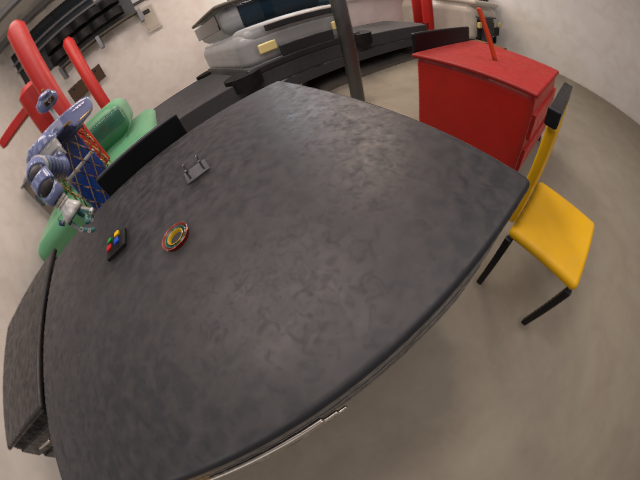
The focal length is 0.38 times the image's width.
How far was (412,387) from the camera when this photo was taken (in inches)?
41.93

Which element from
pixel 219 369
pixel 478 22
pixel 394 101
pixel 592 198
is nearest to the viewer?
pixel 219 369

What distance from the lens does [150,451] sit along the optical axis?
0.981 feet

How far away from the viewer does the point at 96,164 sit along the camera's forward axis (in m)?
1.208

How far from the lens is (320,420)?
463 mm

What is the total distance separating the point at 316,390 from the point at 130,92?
8.539m

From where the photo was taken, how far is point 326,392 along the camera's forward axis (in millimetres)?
342

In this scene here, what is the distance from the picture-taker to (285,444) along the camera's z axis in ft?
1.439

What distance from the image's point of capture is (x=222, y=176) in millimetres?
753

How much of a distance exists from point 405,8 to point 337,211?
689.0 centimetres

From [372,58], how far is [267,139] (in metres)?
4.537

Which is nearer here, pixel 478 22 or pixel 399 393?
pixel 399 393

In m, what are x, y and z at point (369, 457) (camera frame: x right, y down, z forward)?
(0.254, 1.114, 0.893)

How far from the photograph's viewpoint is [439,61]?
1329mm

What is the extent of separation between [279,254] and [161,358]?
0.372 m

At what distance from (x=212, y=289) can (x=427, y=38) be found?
91.98 inches

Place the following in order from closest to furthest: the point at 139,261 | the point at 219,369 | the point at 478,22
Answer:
the point at 219,369
the point at 139,261
the point at 478,22

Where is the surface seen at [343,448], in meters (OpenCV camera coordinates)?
(0.122, 1.084, 0.952)

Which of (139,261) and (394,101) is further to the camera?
(394,101)

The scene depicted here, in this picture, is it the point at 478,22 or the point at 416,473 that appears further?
the point at 478,22

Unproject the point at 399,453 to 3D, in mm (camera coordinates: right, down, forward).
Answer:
(404, 1086, 870)

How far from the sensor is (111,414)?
35.4 cm

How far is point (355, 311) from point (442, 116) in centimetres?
199.3
